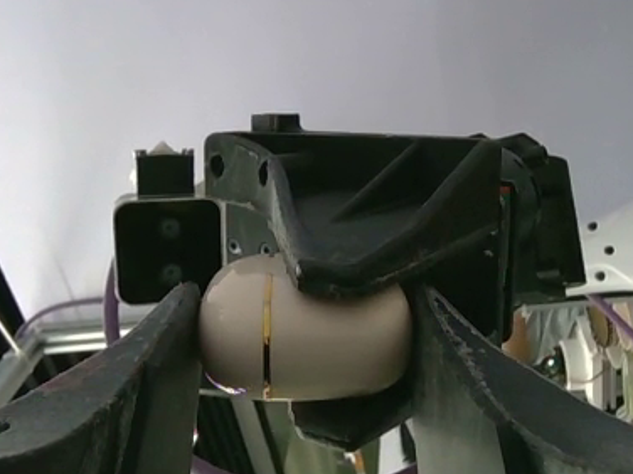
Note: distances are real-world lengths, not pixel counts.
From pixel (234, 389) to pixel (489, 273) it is 3in.
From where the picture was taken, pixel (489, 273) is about 7in away.
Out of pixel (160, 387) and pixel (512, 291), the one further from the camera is pixel (512, 291).
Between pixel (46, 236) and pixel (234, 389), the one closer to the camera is pixel (234, 389).
